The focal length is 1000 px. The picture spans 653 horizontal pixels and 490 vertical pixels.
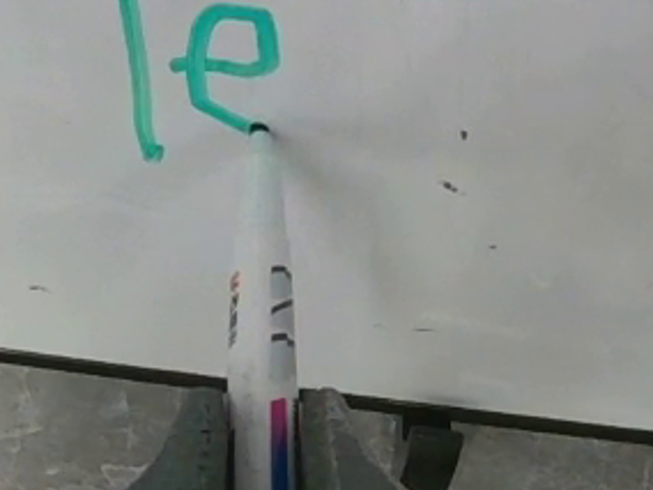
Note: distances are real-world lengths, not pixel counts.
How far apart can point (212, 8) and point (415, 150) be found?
0.151 ft

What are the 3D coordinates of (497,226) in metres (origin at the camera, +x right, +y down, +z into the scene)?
(0.034, -0.003, 0.200)

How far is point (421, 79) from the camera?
176 millimetres

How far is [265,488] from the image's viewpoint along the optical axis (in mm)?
117

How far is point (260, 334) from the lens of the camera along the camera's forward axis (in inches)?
5.73

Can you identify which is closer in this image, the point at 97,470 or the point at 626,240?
the point at 626,240

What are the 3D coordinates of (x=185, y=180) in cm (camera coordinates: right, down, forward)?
(-2.9, -1.3, 20.0)

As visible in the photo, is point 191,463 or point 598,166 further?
point 598,166

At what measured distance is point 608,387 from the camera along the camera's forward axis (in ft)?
0.764

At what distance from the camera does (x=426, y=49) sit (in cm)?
17.2

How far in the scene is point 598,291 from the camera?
21.0 cm

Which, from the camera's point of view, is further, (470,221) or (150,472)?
(470,221)

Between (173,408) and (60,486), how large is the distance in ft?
0.128

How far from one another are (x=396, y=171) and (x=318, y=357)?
0.063 meters

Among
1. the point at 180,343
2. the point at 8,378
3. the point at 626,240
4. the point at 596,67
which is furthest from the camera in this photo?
the point at 8,378

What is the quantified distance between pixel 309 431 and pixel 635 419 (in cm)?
14.3

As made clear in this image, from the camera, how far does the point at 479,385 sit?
0.239 metres

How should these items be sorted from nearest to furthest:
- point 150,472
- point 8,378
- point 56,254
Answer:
point 150,472 → point 56,254 → point 8,378

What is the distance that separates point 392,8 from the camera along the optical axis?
167 millimetres

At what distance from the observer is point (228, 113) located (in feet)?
0.612

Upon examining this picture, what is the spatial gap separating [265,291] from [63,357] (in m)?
0.115

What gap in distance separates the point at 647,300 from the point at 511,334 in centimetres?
3.0

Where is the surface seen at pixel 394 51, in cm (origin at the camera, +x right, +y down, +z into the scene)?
(1.1, -3.3, 17.3)
